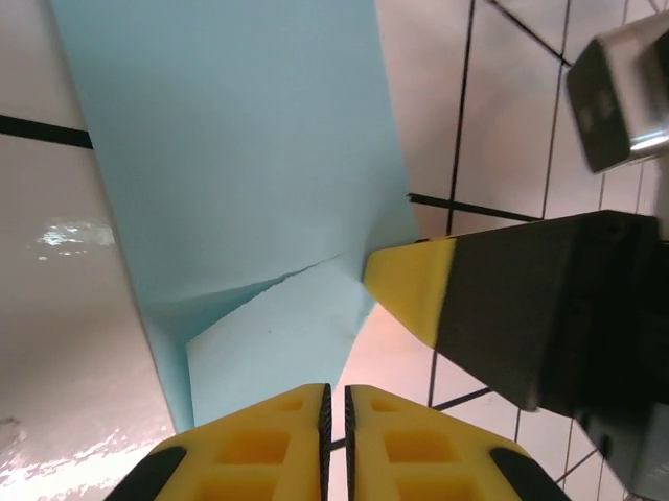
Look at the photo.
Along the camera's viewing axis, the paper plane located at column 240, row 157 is 12 centimetres out.
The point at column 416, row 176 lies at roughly 18 centimetres from the camera.
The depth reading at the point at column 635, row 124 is 13 centimetres.
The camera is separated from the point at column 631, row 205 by 37 centimetres.
